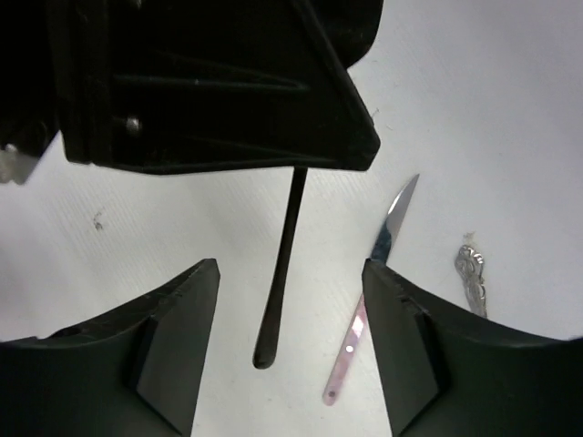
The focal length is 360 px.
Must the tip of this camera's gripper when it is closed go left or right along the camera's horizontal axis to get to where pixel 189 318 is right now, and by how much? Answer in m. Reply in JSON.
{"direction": "left", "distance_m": 0.031}

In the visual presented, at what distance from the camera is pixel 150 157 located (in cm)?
9.1

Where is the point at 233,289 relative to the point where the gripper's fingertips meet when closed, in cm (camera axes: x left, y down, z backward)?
(5.2, 4.9, -19.4)

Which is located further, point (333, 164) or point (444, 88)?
point (444, 88)

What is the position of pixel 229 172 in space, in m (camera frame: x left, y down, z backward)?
(0.056, -0.042, -0.343)

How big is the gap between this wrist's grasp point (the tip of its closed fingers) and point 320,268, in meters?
0.199

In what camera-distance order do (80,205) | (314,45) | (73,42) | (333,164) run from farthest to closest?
(80,205)
(333,164)
(314,45)
(73,42)

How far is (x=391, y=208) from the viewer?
343mm

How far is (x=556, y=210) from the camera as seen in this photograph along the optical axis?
13.58 inches

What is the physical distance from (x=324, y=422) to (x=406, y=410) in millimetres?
291

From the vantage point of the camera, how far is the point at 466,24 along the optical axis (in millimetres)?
344

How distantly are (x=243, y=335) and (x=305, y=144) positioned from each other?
10.95 inches

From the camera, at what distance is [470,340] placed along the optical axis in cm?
6.4

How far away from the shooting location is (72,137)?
0.260 ft

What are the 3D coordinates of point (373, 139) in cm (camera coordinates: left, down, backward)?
(-2.6, -2.4, -11.1)

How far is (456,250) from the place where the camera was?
0.344 metres

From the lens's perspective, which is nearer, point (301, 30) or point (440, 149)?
point (301, 30)

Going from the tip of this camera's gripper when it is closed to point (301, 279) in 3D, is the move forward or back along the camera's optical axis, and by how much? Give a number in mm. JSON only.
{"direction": "forward", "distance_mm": 194}

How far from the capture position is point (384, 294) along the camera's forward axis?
113 mm

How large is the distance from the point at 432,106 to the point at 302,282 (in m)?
0.211

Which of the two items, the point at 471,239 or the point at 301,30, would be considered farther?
the point at 471,239

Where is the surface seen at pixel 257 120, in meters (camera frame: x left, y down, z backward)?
(0.008, -0.026, -0.096)

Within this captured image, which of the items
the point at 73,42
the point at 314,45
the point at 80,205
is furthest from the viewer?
the point at 80,205

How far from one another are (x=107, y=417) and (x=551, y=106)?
1.401 ft

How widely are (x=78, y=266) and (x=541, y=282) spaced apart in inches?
17.63

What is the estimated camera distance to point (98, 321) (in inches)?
3.26
